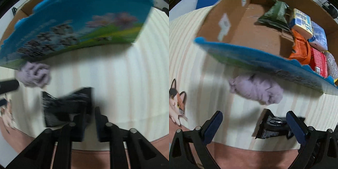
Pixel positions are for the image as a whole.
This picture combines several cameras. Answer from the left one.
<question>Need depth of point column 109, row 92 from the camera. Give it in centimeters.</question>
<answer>13.1 cm</answer>
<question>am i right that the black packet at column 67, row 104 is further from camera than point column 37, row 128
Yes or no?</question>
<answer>no</answer>
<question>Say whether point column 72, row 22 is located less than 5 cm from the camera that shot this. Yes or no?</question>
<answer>no</answer>
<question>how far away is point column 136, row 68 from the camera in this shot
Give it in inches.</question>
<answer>4.8 in</answer>
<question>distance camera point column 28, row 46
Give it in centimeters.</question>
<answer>10.5 cm</answer>
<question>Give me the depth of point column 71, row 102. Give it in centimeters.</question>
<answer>12.8 cm</answer>
